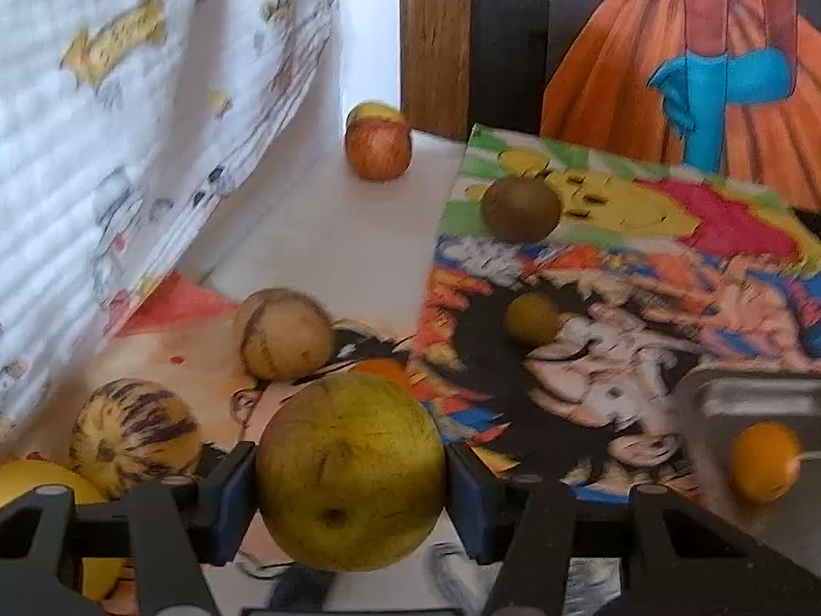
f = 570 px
<question>Say how far the striped melon at <135, 437> is from the kiwi at <521, 207>.</question>
<answer>296 millimeters</answer>
<question>Report the depth value at the small brown fruit at <533, 316>.</question>
<answer>291 millimeters</answer>
<question>What would you say the width of the small brown fruit at <533, 316> is?</question>
<answer>32 millimeters</answer>
